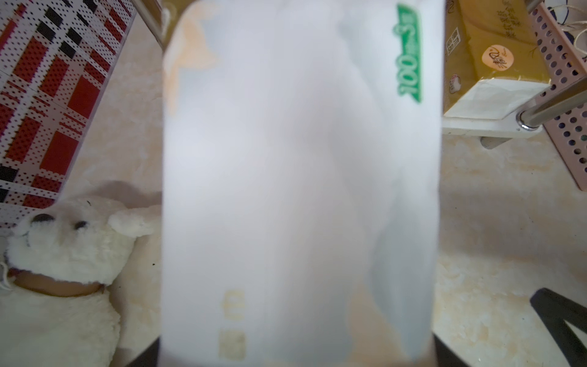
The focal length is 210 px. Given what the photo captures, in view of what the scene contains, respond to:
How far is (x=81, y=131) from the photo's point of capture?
414 mm

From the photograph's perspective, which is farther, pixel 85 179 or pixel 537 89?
pixel 85 179

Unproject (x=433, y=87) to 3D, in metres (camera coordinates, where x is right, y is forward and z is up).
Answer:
(0.038, 0.057, 0.024)

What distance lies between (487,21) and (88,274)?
0.550 meters

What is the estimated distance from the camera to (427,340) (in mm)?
59

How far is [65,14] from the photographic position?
374 mm

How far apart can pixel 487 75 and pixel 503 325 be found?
0.309 m

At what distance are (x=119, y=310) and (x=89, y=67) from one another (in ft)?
1.462

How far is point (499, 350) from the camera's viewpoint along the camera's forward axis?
274mm

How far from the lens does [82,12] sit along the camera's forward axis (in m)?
0.399

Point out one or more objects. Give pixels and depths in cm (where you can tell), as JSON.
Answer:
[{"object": "white tissue pack", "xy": [298, 177]}, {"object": "tabletop", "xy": [495, 228], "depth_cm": 31.7}]

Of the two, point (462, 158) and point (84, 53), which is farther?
point (84, 53)

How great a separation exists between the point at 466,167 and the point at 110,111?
0.634 m

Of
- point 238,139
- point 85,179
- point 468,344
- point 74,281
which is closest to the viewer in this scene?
point 238,139

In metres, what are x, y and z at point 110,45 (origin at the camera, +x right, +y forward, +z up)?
(-0.417, 0.461, 0.284)

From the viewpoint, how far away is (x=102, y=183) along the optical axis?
34.0cm

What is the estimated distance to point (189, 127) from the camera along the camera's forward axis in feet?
0.181

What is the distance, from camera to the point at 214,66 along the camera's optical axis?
55 mm
